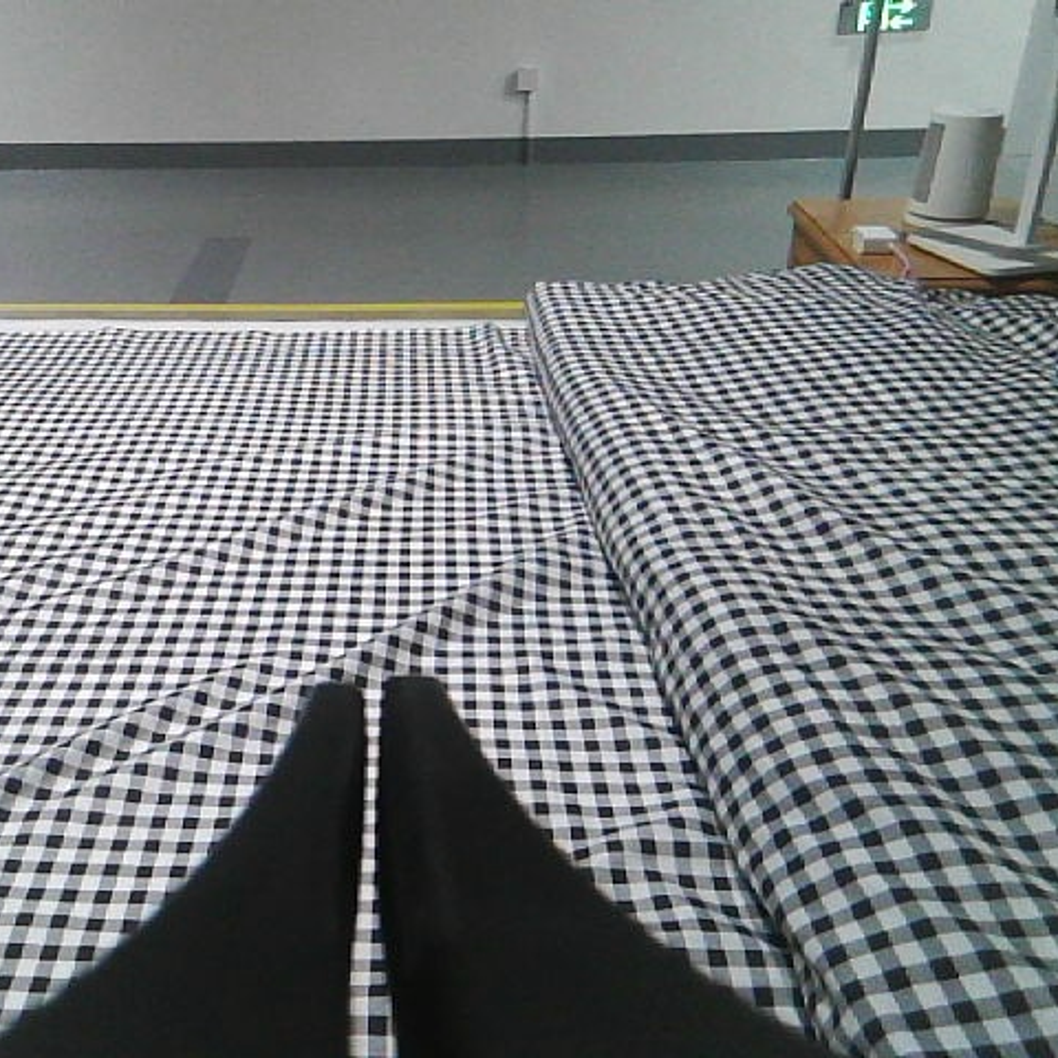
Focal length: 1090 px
1. Where along the depth axis is the white cylinder, counting from the camera? A rough figure will do.
roughly 6 ft
